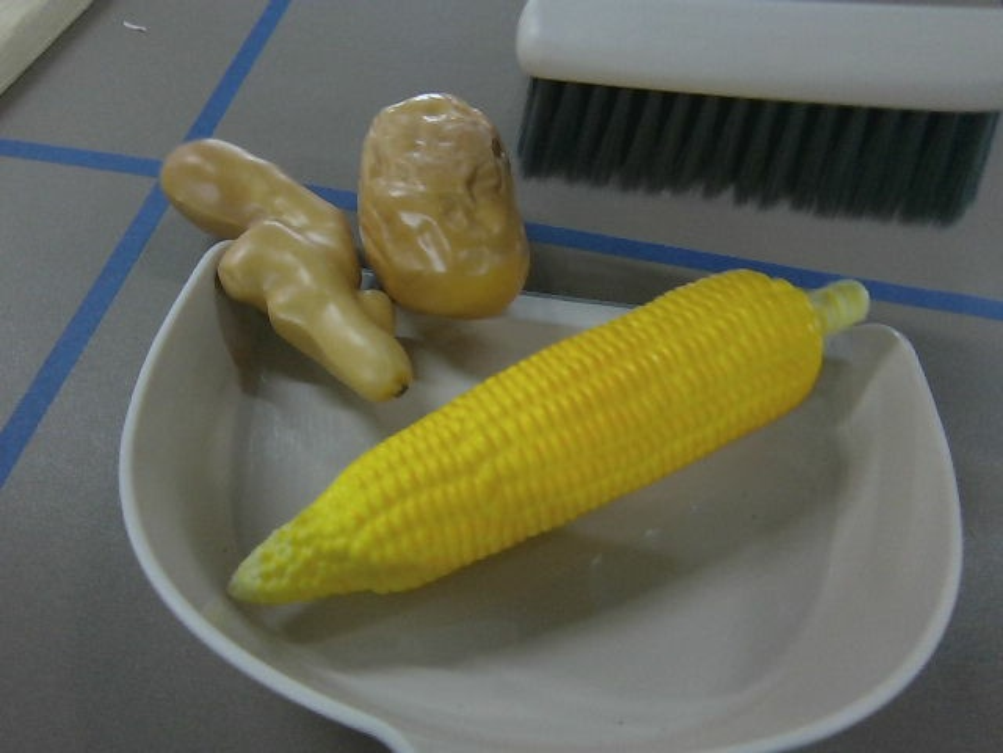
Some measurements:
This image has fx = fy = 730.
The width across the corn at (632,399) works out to two inches.
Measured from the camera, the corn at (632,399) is eight inches away.
